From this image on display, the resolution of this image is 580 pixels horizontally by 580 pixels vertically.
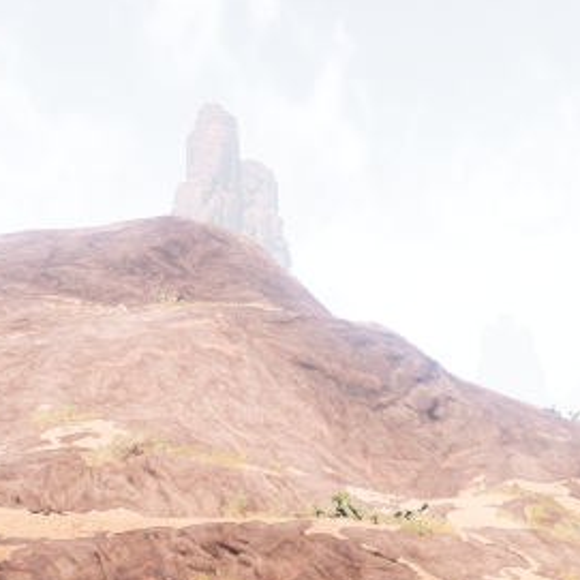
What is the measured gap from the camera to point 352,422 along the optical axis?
21449mm

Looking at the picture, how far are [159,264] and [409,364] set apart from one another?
16895mm

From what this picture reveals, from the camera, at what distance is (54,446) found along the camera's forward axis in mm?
13618

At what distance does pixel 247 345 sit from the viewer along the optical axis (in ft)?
72.7

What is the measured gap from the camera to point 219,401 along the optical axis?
1846cm

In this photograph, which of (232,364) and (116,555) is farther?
(232,364)

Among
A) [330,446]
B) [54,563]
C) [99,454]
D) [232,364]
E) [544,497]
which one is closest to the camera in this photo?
[54,563]

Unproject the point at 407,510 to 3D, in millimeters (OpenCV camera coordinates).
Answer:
(2701, 5100, 14969)

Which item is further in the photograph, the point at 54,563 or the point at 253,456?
the point at 253,456

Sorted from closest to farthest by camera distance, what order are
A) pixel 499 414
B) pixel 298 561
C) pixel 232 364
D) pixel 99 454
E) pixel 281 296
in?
pixel 298 561 → pixel 99 454 → pixel 232 364 → pixel 499 414 → pixel 281 296

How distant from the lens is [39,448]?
534 inches

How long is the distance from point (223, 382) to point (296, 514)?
298 inches

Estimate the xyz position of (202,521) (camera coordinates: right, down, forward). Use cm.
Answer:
(-141, 374, 1075)

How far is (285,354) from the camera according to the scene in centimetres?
2263

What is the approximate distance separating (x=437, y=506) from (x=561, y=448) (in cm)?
925

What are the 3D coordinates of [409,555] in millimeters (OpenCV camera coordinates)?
(2052, 4594, 11059)

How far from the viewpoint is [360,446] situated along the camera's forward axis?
68.2 feet

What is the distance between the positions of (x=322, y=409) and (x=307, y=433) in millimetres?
2077

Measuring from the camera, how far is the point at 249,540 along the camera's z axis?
10288 mm

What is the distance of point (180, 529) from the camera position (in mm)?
10256

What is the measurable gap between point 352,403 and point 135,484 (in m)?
10.7

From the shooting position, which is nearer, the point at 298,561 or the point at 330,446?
the point at 298,561

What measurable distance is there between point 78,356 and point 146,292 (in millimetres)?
15174
